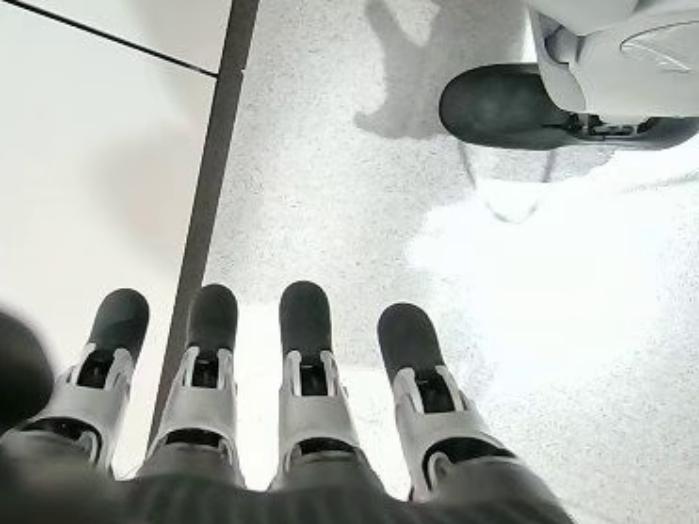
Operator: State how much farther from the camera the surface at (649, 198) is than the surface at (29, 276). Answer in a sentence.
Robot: Along the depth axis, the surface at (649, 198) lies beyond the surface at (29, 276) by 0.171 m.
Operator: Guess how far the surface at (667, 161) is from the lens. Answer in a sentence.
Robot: The photo places the surface at (667, 161) at a depth of 0.477 m.
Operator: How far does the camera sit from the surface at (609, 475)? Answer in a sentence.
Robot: The surface at (609, 475) appears at a camera distance of 0.503 m.
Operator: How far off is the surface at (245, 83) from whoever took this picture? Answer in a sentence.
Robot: Along the camera's viewing axis, the surface at (245, 83) is 0.557 m out.
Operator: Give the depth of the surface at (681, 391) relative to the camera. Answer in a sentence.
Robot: The camera's distance to the surface at (681, 391) comes out to 0.485 m.
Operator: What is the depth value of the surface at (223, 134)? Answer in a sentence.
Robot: The photo places the surface at (223, 134) at a depth of 0.530 m.
